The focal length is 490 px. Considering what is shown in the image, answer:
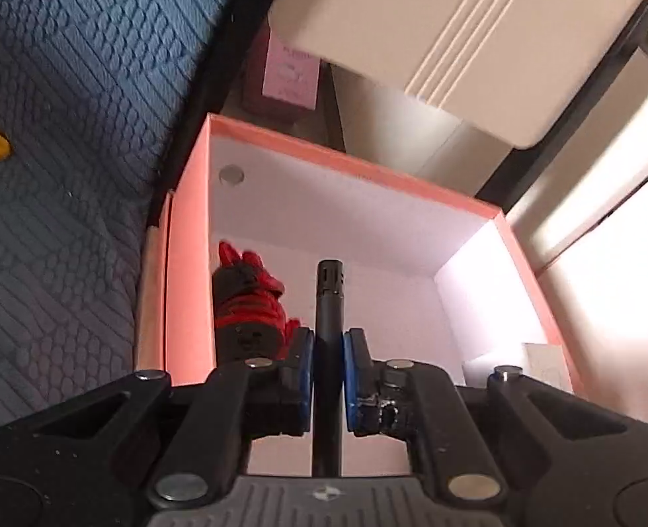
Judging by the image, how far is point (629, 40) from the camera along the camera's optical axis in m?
0.356

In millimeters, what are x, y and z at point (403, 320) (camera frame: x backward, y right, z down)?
(-483, 77, 57)

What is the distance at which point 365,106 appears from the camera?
115.4 centimetres

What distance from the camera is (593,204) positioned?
51.1 cm

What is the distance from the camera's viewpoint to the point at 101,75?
0.332 m

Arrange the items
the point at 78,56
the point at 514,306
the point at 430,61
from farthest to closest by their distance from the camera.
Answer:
the point at 514,306
the point at 430,61
the point at 78,56

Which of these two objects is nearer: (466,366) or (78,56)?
(78,56)

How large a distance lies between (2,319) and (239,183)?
217 mm

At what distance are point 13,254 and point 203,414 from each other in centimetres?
32.2

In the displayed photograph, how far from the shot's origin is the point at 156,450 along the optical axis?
80 mm

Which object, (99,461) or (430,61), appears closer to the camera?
(99,461)

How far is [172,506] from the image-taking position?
5.8 cm

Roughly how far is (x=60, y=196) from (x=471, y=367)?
412 millimetres

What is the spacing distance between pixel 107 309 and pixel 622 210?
0.520m

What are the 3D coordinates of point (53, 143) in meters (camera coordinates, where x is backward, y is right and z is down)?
(-0.374, -0.234, -0.099)

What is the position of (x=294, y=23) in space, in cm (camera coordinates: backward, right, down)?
(-32.3, -2.1, -16.9)

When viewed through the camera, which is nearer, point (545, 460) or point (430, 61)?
point (545, 460)

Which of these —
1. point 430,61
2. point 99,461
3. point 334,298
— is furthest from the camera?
point 430,61

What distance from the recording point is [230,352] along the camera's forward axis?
12.93 inches

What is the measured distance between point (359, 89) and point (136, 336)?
1005 millimetres

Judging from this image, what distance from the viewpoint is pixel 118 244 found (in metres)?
0.377

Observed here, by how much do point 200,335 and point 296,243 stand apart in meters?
0.228

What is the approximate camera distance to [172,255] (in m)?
0.348
